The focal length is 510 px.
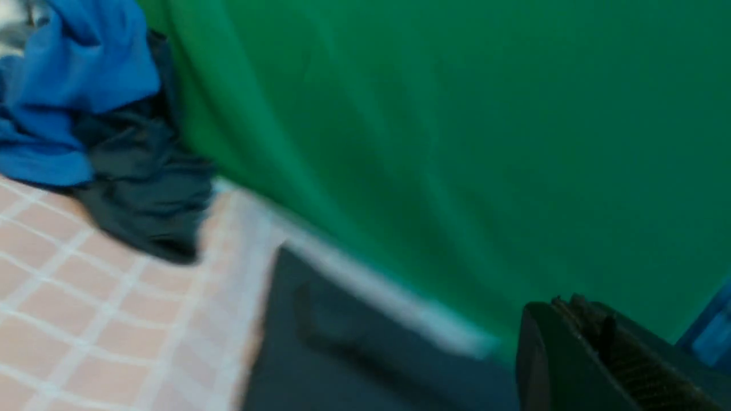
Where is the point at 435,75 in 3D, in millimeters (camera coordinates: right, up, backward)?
(82, 165, -622)

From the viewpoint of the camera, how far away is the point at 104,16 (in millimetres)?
485

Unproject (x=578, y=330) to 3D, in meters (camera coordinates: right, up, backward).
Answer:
(0.041, -0.023, -0.100)

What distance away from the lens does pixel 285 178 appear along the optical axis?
64.5 cm

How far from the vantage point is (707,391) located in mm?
85

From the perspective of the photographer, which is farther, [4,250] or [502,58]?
[502,58]

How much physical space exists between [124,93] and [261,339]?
0.283 m

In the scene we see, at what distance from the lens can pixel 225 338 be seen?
0.389m

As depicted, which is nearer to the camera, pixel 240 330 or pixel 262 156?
pixel 240 330

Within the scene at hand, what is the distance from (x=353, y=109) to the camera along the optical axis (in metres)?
0.630

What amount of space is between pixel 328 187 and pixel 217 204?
150mm

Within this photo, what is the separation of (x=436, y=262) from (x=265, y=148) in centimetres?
27.7

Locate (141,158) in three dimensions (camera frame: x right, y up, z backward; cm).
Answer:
(-21.8, 5.1, -49.9)

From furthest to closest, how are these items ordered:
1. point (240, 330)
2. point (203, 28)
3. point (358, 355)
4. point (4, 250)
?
point (203, 28) → point (358, 355) → point (240, 330) → point (4, 250)

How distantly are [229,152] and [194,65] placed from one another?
0.107 meters

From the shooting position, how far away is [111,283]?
36.8 centimetres

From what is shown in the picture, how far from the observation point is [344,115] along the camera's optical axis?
63.2 centimetres

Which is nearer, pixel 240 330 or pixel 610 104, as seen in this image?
pixel 240 330

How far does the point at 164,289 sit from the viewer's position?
39.5 cm

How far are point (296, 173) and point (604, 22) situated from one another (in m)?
0.408

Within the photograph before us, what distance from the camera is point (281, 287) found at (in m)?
0.502

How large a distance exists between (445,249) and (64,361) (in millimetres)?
500

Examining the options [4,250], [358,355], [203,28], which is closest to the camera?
[4,250]
